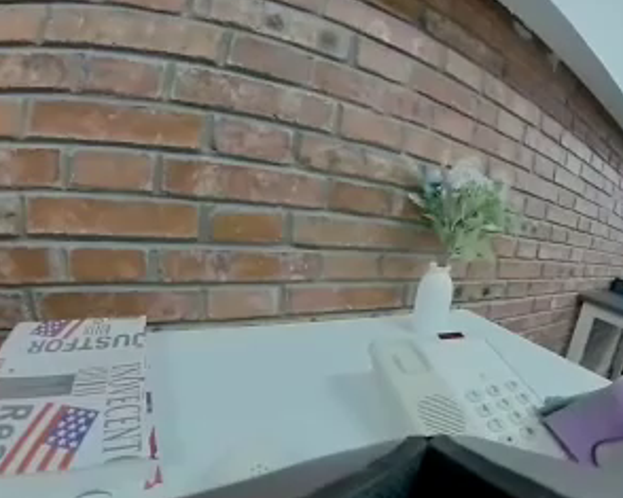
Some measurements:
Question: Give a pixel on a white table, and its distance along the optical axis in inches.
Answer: (x=257, y=380), 14.6 in

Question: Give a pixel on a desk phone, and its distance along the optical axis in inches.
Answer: (x=456, y=384), 10.8 in

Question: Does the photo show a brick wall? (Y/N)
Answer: Y.

